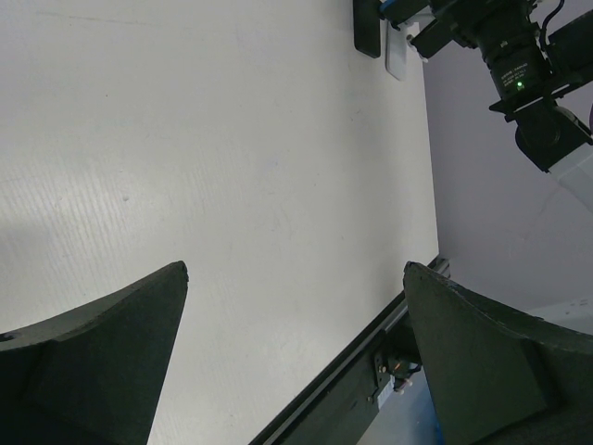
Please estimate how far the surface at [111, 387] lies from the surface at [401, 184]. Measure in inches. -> 25.9 in
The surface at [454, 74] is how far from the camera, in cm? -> 76.8 cm
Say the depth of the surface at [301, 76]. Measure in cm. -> 46.2 cm
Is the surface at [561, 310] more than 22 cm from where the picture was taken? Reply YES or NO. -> YES
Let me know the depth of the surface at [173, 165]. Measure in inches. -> 13.1 in
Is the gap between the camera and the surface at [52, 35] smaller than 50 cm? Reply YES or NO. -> YES
